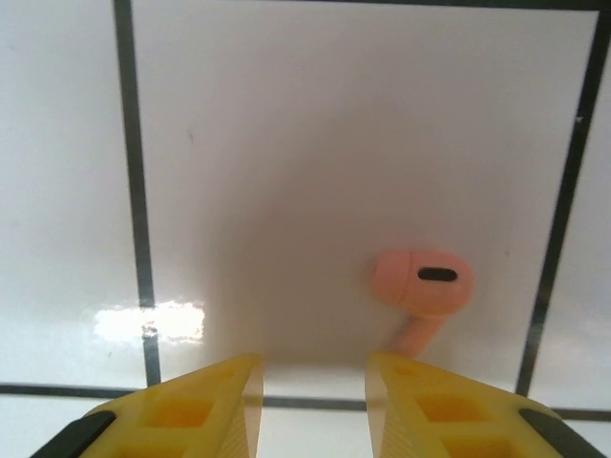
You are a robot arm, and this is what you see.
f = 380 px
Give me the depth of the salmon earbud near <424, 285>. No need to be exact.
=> Approximately 92 mm.
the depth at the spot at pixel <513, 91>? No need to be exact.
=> I'd estimate 81 mm.
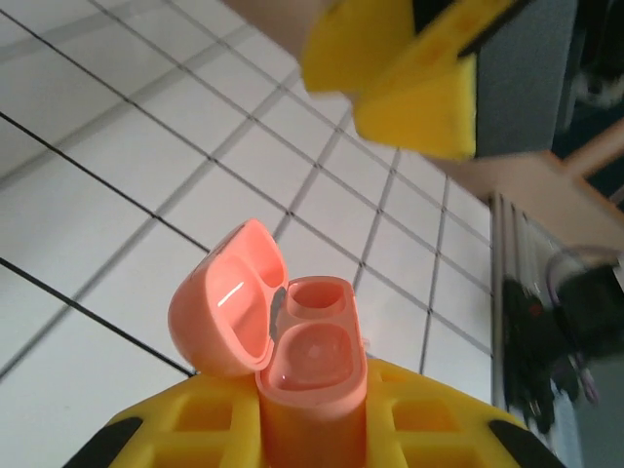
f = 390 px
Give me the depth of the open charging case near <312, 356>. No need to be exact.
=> Approximately 81 mm.
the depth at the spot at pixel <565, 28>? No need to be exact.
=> I'd estimate 108 mm.
